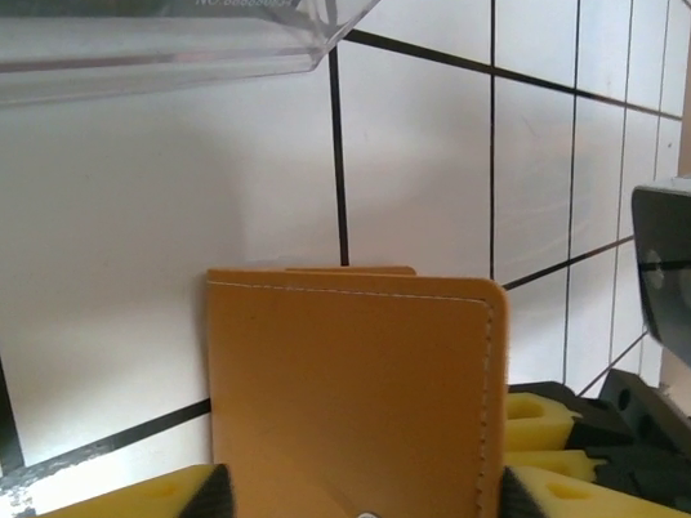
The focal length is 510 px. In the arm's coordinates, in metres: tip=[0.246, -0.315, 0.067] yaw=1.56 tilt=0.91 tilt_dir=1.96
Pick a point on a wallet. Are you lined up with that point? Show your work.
Wallet: pixel (352, 429)
Going straight down, the gripper lands at: (264, 446)
Offset right in the picture ≈ 0.005 m
Offset up in the picture ≈ 0.008 m
Picture right, in the arm's axes = (cos(yaw), sin(yaw)) = (cos(1.56), sin(1.56)) = (0.011, 1.000)
Picture up, in the arm's axes = (-sin(yaw), cos(yaw)) = (-1.000, 0.011)
Move = offset right · picture right + offset up · picture up = 0.005 · (0.011, 1.000) + 0.008 · (-1.000, 0.011) = (-0.008, 0.005) m
Goal = tip + move = (0.246, -0.315) + (-0.008, 0.005) = (0.238, -0.310) m
Length of the move = √((-0.008)² + 0.005²) = 0.009 m
Lined up (within 0.02 m)? 0.009 < 0.02, so yes
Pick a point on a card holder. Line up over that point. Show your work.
Card holder: pixel (346, 378)
Going straight down, the gripper lands at: (264, 446)
Offset right in the picture ≈ 0.005 m
Offset up in the picture ≈ 0.018 m
Picture right, in the arm's axes = (cos(yaw), sin(yaw)) = (cos(1.56), sin(1.56)) = (0.011, 1.000)
Picture up, in the arm's axes = (-sin(yaw), cos(yaw)) = (-1.000, 0.011)
Move = offset right · picture right + offset up · picture up = 0.005 · (0.011, 1.000) + 0.018 · (-1.000, 0.011) = (-0.018, 0.005) m
Goal = tip + move = (0.246, -0.315) + (-0.018, 0.005) = (0.228, -0.310) m
Length of the move = √((-0.018)² + 0.005²) = 0.019 m
Lined up already (within 0.02 m)? 0.019 < 0.02, so yes
